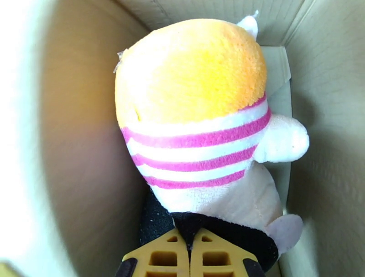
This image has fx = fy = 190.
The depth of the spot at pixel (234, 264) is 5.7 cm.
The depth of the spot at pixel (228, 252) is 6.5 cm.
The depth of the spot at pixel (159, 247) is 6.8 cm.
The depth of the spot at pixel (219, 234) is 8.3 cm.
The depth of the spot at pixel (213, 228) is 8.3 cm.
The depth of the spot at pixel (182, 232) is 7.7 cm.
